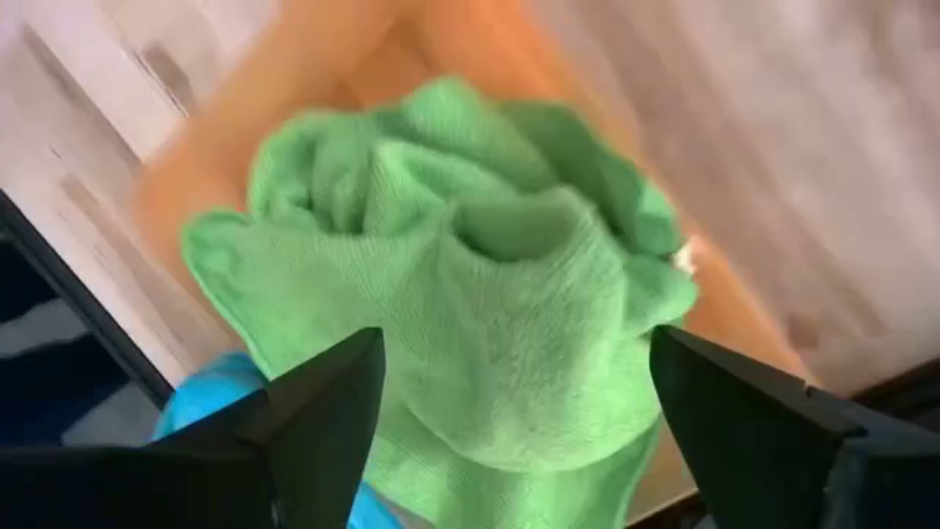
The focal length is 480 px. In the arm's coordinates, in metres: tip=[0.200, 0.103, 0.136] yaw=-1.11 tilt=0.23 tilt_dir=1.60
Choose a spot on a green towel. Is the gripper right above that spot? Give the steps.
Green towel: pixel (485, 296)
Spot straight below the gripper: (540, 286)
Error right in the picture ≈ -0.018 m
Error up in the picture ≈ -0.005 m
Picture right, in the arm's axes = (cos(yaw), sin(yaw)) = (cos(-1.11), sin(-1.11)) = (0.445, -0.896)
Picture up, in the arm's axes = (-sin(yaw), cos(yaw)) = (0.896, 0.445)
Move = error right * picture right + error up * picture up = -0.018 * (0.445, -0.896) + (-0.005) * (0.896, 0.445) = (-0.012, 0.014) m
Goal = tip + move = (0.200, 0.103) + (-0.012, 0.014) = (0.188, 0.117) m
Length of the move = sqrt((-0.012)^2 + 0.014^2) = 0.018 m
Lined up (within 0.02 m)? 0.018 < 0.02, so yes
